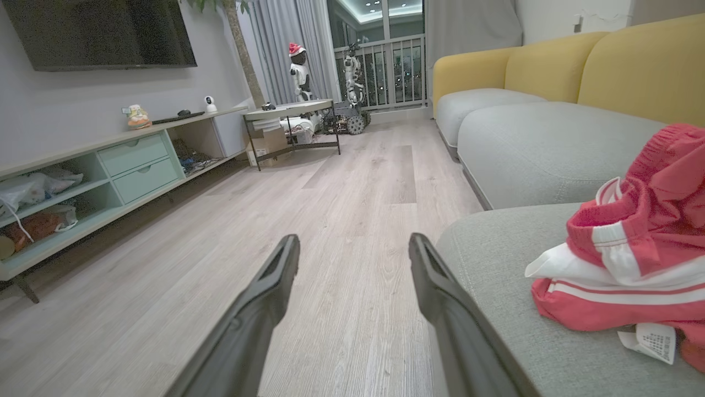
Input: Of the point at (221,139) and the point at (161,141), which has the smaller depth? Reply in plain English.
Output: The point at (161,141), it seems.
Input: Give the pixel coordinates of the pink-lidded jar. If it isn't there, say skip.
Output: skip
